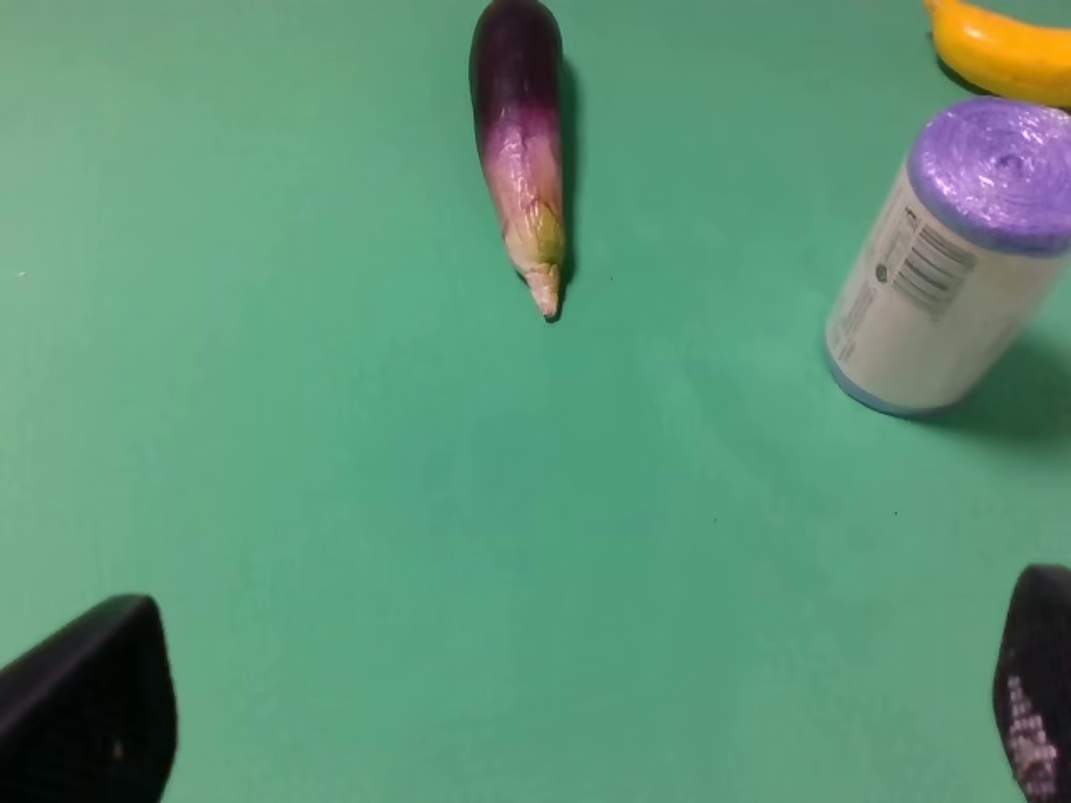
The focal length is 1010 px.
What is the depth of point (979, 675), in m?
0.36
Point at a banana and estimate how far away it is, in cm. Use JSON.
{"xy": [1009, 57], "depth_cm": 49.2}
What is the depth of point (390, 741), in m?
0.33
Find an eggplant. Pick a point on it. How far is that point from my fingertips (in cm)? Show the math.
Where the fingertips would meet: pixel (572, 655), depth ≈ 12.4 cm
Eggplant: pixel (514, 59), depth ≈ 45.2 cm
Ahead = object depth − fingertip depth = 45.2 − 12.4 = 32.8 cm
Right of the fingertips ≈ -1.7 cm
Down from the fingertips ≈ -18.4 cm
Distance = √(ahead² + right² + down²) = √(32.8² + (-1.7)² + (-18.4)²) = 37.6 cm
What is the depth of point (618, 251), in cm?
44.9
